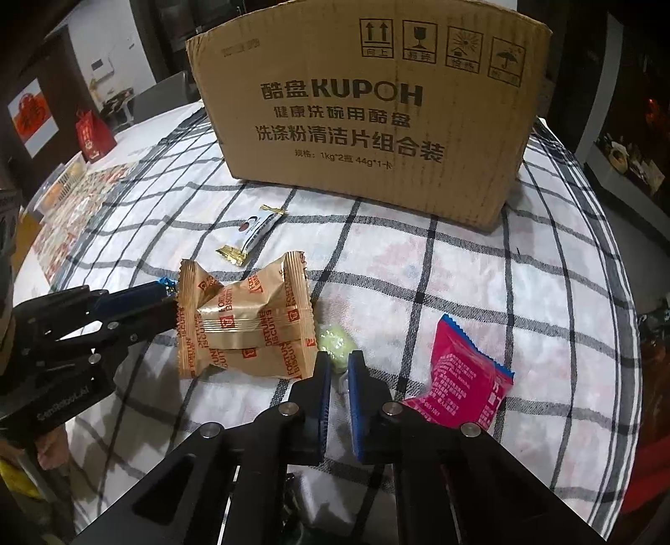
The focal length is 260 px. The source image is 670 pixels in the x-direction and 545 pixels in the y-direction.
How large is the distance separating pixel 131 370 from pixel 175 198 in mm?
189

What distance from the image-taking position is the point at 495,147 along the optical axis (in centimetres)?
10.7

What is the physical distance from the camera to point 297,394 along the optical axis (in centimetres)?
8.6

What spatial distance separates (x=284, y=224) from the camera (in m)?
0.19

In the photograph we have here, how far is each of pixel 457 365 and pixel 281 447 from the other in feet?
0.27

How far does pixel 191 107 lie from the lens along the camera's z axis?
46.8cm

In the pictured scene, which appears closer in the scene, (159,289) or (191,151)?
(159,289)

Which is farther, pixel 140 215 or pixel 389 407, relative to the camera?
pixel 140 215

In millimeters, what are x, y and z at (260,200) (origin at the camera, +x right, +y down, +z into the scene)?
(-68, -77, 208)

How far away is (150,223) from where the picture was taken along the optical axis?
8.62 inches

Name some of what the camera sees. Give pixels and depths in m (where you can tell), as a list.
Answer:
- pale green wrapped candy [337, 344]: 0.134 m
- pink packet [466, 375]: 0.103 m
- red gift bag [94, 134]
- box [368, 112]: 0.123 m

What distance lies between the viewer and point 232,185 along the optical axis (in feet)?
0.75

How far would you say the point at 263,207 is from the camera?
0.20 meters

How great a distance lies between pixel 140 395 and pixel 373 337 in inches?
6.51

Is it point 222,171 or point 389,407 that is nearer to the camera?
point 389,407

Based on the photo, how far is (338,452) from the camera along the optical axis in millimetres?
112

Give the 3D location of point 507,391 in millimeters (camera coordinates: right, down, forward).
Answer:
(87, 53, 105)

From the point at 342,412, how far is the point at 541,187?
0.28 meters
